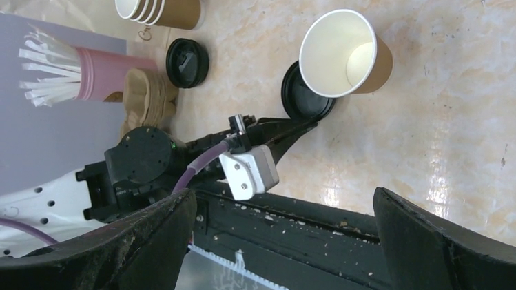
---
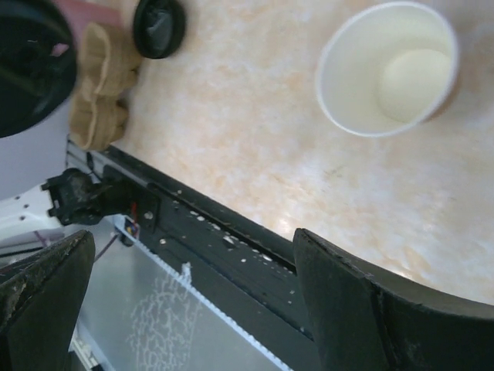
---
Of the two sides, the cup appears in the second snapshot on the right.
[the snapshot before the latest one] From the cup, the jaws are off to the left as seen in the photo.
